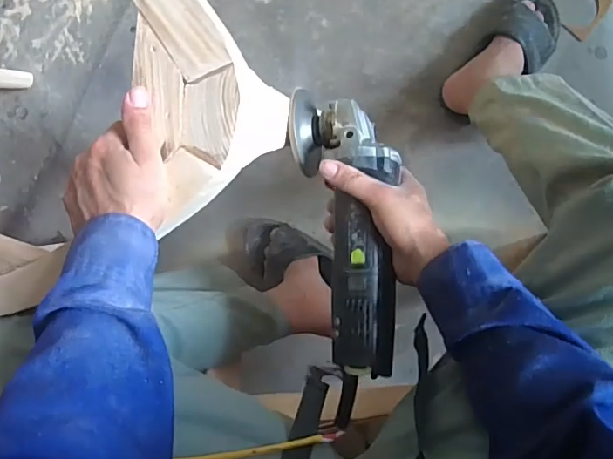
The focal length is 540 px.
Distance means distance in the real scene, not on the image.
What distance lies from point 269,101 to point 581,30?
588 mm

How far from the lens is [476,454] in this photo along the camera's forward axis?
0.414 m

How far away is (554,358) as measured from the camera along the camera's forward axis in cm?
35.3

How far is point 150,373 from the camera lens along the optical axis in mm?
347

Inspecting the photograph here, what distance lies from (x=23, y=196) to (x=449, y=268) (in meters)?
0.847

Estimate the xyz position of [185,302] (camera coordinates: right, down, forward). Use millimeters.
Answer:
(-140, 84, 606)

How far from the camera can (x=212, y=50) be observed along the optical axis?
15.69 inches

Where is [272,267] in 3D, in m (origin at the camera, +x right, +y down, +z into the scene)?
(-0.055, 0.062, 0.859)

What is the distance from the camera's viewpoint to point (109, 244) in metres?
0.371

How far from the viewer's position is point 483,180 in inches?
32.30

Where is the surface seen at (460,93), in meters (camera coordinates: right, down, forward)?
(0.225, -0.201, 0.740)

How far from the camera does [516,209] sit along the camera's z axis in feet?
2.648

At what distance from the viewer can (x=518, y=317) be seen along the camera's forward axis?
376 millimetres

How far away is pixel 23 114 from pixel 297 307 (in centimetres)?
66.8

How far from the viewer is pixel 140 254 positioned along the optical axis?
38.5 cm
